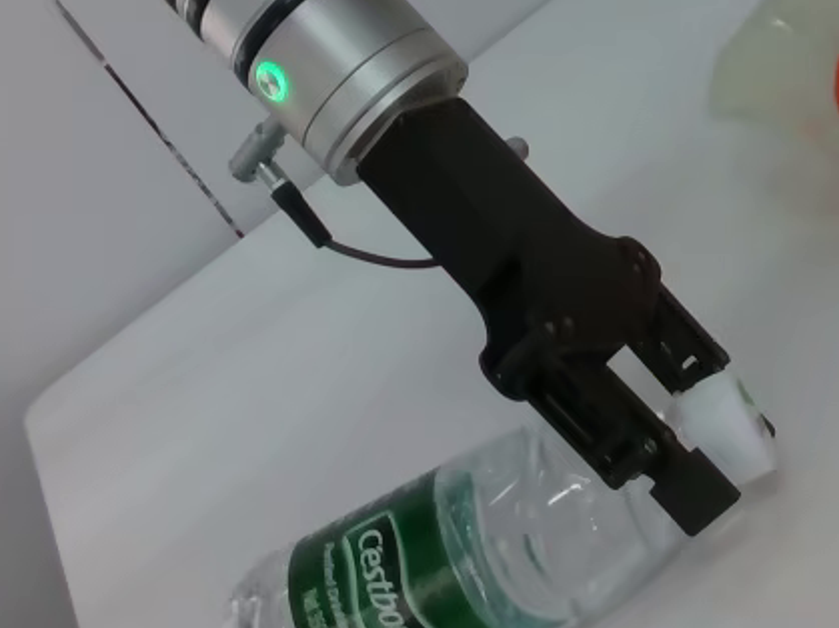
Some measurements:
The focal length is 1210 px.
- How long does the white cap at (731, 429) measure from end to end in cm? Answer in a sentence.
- At full length, the white cap at (731, 429) measures close to 3.1 cm.
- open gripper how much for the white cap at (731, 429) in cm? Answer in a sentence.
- The width across the white cap at (731, 429) works out to 2.0 cm.
